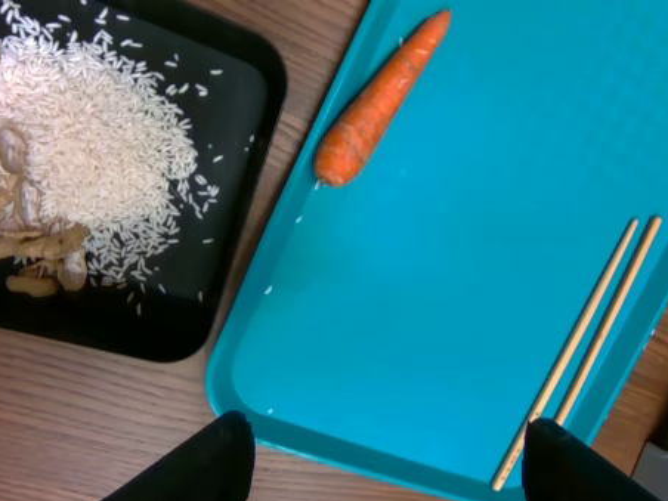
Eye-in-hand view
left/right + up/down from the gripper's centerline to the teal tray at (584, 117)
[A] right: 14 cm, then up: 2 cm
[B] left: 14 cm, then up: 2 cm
A
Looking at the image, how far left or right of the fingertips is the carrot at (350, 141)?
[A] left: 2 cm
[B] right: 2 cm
A
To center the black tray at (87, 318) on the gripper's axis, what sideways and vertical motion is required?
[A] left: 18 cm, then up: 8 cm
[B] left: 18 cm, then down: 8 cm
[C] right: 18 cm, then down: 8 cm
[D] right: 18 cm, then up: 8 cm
B
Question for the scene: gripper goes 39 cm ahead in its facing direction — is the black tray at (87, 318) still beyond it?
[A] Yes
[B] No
B
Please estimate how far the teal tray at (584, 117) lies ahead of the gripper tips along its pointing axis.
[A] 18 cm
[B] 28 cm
B
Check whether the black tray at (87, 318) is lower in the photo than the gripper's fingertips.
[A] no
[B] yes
A
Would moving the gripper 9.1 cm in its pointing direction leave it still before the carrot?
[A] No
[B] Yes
B
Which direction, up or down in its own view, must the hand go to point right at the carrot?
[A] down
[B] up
B
